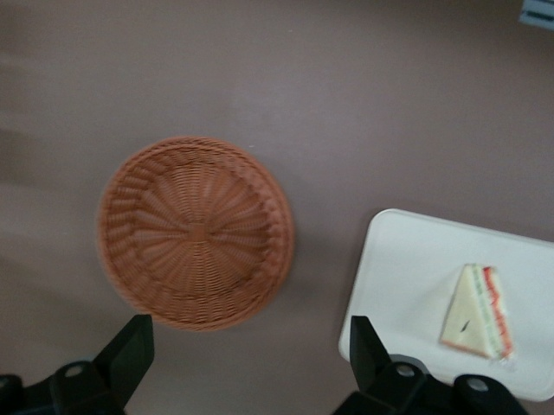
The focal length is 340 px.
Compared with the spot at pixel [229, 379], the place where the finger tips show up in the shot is higher.
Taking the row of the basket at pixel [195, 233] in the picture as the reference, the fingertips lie below it.
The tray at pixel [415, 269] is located 44.8 centimetres from the end effector's fingertips.
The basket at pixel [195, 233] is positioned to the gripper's left.
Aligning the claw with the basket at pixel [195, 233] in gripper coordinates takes 11.9 centimetres left and 4.2 centimetres down.
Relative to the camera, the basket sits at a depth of 53.0 centimetres.
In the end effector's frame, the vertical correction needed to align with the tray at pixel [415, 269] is 10.3 centimetres down.
